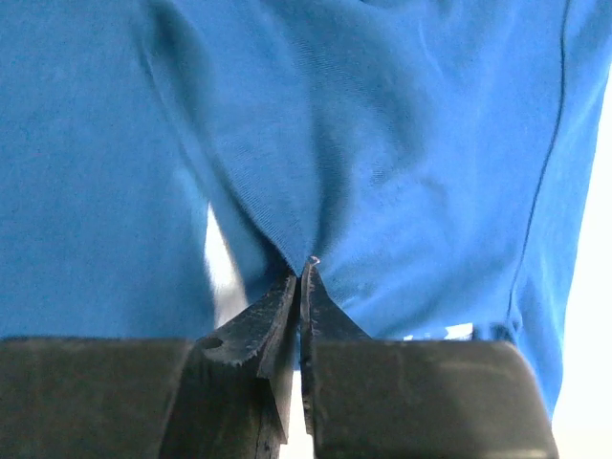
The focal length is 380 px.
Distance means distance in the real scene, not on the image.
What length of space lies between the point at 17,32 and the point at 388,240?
0.457ft

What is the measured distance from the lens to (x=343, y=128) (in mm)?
141

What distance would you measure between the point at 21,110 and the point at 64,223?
0.033 meters

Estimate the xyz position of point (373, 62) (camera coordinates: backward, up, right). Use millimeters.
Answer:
(-136, 60, 22)

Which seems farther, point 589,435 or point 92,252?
point 589,435

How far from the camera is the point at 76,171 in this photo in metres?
0.111

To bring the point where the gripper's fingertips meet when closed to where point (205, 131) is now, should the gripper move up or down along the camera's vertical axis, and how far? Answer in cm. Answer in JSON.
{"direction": "up", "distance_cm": 5.0}

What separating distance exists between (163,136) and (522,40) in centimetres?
15.8

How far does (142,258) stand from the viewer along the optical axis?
12.5 centimetres

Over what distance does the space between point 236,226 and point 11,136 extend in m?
0.069

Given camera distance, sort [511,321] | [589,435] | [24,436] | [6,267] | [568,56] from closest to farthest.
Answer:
[24,436] < [6,267] < [568,56] < [511,321] < [589,435]

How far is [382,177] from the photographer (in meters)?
0.150

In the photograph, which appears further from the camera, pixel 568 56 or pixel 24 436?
pixel 568 56

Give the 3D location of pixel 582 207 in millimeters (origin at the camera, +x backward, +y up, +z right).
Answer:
(-219, 12, 159)

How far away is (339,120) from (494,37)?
0.079 metres

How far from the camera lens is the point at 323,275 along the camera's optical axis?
151 mm

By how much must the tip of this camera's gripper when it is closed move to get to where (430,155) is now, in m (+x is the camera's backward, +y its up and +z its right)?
(-0.005, 0.048, 0.054)

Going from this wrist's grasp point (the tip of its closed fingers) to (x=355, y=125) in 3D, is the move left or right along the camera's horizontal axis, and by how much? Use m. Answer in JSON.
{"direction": "right", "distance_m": 0.021}

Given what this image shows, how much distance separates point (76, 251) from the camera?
0.382 feet

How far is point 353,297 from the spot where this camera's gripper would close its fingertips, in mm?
27

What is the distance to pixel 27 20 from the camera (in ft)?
0.328

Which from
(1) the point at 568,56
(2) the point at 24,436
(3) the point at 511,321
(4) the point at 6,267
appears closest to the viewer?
(2) the point at 24,436

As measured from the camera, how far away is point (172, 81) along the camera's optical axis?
0.117m

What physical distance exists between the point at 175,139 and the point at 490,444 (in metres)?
0.118

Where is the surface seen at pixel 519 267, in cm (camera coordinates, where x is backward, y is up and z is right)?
(-19.6, -2.1, 10.8)

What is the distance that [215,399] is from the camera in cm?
4.1

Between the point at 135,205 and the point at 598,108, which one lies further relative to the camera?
the point at 598,108
